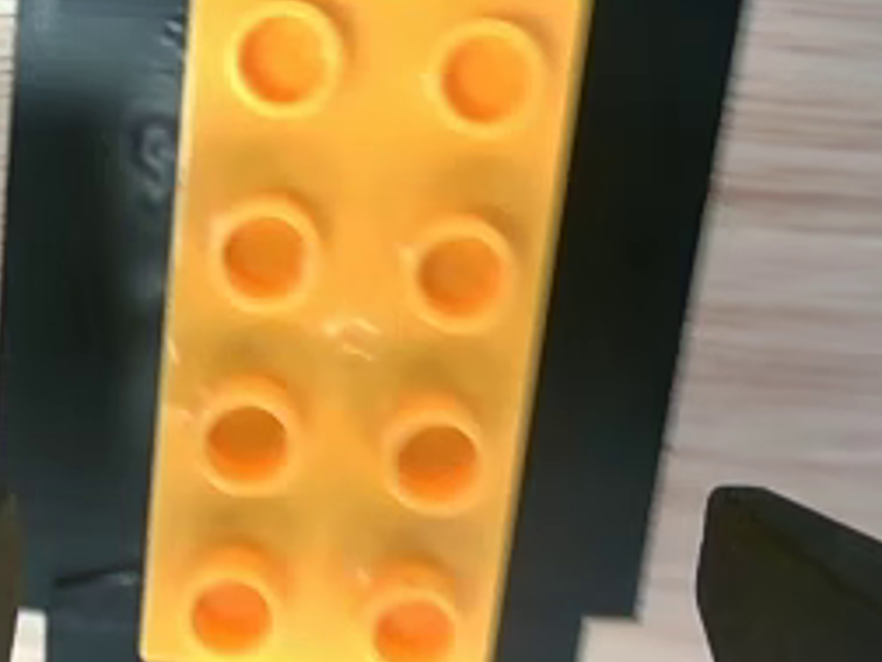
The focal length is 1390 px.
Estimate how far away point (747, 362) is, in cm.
14.5
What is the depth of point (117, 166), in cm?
14.1
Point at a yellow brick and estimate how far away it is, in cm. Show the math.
Position in the image: (376, 106)
Endpoints: (168, 308), (537, 342)
Size in pixels = √((537 - 168)² + (342 - 308)²) = 371 px
Real size ≈ 3.3 cm
Distance from the camera = focal length · real size / size in pixels = 1390 · 3.3 / 371 = 12.4 cm
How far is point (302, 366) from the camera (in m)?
0.12
